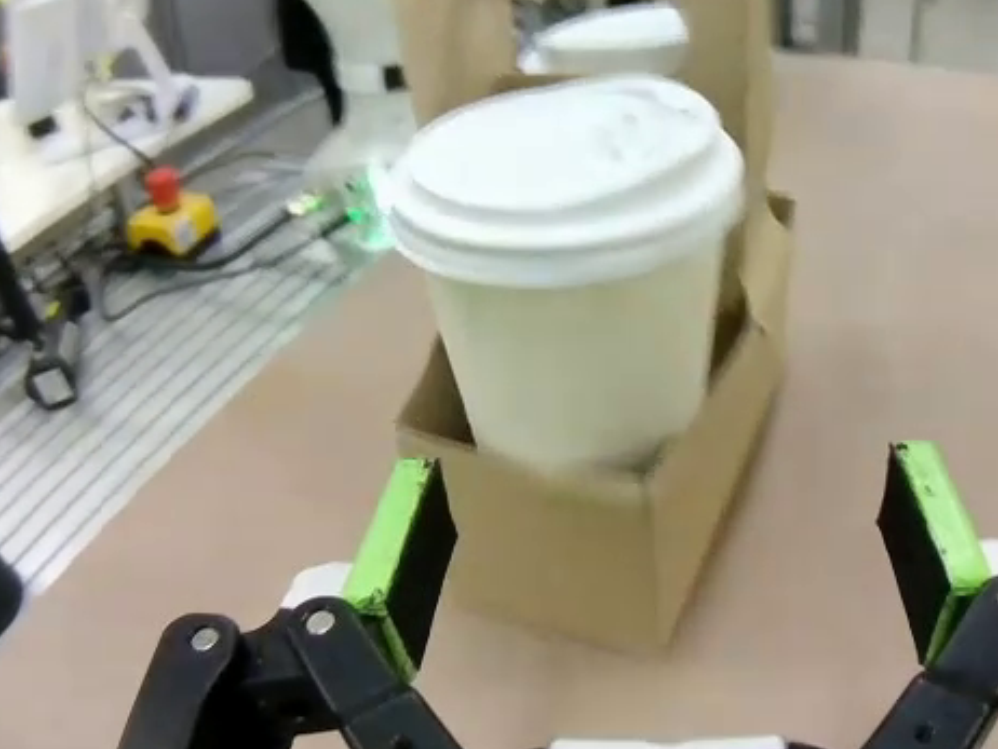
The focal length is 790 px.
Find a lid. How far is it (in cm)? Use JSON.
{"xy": [592, 180], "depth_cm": 16.9}
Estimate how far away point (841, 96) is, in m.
0.683
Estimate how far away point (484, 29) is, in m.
0.232
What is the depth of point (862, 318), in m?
0.404
